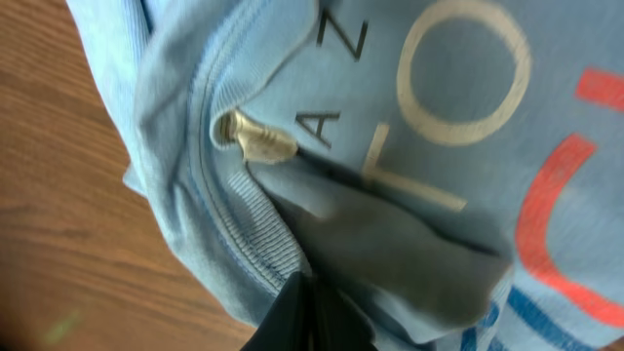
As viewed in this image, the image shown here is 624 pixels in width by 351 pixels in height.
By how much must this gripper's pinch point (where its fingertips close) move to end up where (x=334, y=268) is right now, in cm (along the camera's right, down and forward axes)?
(0.9, -0.3, 1.2)

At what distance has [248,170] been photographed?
0.11m

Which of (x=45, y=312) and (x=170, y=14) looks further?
(x=45, y=312)

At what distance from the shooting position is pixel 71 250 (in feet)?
0.72

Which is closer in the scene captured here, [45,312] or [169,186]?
[169,186]

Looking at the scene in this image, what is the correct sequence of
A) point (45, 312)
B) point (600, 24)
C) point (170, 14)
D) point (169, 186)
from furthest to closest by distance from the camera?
point (45, 312)
point (169, 186)
point (170, 14)
point (600, 24)

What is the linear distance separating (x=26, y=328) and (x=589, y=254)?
1.334 feet

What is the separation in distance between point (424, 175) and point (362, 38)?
47 mm

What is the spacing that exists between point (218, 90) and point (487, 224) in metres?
0.10

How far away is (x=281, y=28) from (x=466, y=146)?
6.6 centimetres

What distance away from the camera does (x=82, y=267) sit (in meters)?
0.23

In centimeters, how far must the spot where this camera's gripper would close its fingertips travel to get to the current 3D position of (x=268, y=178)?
4.0

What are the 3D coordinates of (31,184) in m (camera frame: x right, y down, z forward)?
(-0.181, 0.007, 0.204)

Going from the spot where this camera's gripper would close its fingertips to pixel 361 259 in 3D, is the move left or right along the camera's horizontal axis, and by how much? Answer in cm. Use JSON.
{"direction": "right", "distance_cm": 1.7}

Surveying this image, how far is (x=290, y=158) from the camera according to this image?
11.0cm

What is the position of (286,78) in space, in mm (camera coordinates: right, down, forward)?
(-7, -30, 100)

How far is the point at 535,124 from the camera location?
0.294 ft

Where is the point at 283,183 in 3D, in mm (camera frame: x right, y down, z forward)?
(-9, 3, 110)

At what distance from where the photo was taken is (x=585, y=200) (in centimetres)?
9.2

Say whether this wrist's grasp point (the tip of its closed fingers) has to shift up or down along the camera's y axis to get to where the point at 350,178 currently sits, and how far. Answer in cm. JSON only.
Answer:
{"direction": "up", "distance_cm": 3.3}

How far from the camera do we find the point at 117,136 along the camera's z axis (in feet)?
0.55

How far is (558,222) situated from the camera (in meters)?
0.10

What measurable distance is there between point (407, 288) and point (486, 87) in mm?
65

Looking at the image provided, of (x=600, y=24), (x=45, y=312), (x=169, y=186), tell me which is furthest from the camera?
(x=45, y=312)

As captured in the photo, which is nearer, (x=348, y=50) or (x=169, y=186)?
(x=348, y=50)

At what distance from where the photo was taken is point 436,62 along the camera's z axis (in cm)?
8.9

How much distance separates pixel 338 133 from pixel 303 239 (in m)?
0.04
